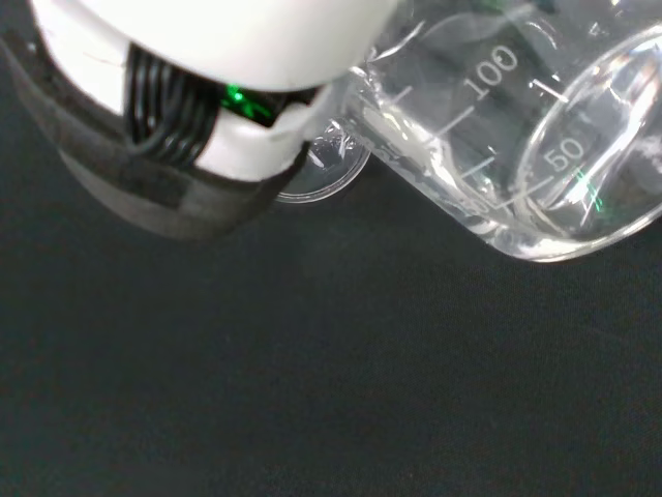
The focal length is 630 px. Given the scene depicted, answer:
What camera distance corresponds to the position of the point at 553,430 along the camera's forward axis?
0.21 metres

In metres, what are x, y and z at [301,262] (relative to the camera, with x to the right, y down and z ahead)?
(-0.013, 0.005, 0.261)

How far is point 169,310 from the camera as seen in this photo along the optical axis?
267mm

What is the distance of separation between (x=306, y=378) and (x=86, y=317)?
10.5cm

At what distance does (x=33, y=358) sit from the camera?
274 millimetres

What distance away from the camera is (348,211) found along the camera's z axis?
0.27m

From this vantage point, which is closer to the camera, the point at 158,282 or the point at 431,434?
the point at 431,434

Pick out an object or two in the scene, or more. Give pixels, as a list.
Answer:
- held beaker (507, 136)

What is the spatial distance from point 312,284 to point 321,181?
47 mm

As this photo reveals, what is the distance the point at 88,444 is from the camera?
0.827 feet

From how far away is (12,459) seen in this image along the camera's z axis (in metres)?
0.26

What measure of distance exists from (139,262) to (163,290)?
20 mm

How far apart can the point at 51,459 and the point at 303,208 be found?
143mm

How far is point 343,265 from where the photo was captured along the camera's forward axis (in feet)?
0.84

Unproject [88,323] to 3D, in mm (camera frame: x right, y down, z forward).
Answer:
(-106, 32, 274)

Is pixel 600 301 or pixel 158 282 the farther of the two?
pixel 158 282

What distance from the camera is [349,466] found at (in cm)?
22.5
